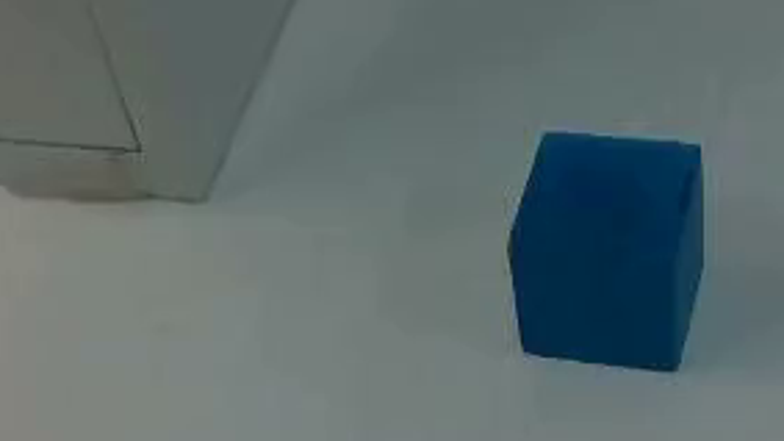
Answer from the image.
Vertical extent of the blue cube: 55 mm
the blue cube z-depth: 483 mm
